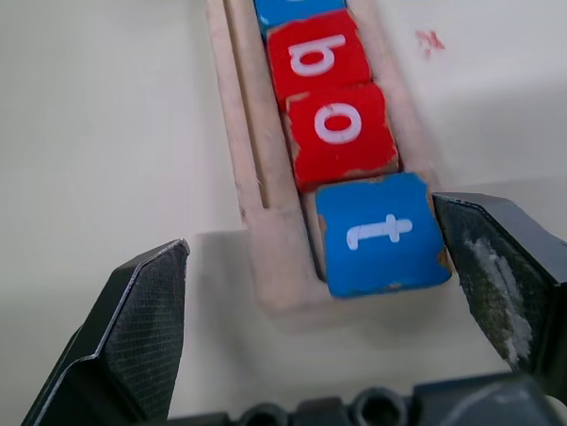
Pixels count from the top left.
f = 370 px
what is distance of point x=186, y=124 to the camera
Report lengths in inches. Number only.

4.6

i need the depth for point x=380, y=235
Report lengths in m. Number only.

0.093

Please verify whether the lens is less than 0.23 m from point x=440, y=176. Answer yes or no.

yes

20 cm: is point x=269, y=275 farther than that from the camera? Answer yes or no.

no

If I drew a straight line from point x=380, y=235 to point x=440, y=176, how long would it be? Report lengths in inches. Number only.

1.3

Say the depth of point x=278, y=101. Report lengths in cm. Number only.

11.4

